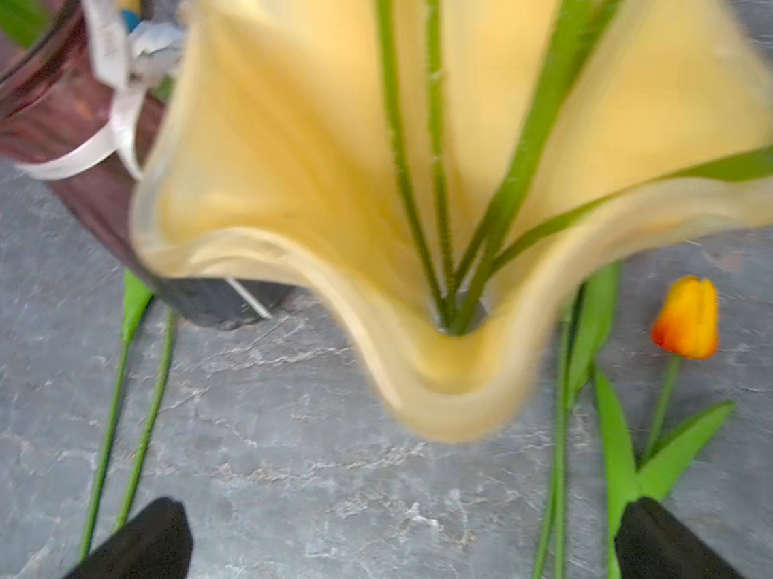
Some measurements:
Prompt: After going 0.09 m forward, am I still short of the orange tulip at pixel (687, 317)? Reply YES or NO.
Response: YES

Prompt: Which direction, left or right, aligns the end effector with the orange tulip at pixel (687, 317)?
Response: Right

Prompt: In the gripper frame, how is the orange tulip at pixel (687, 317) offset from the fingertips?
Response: 0.162 m right; 0.052 m down; 0.160 m forward

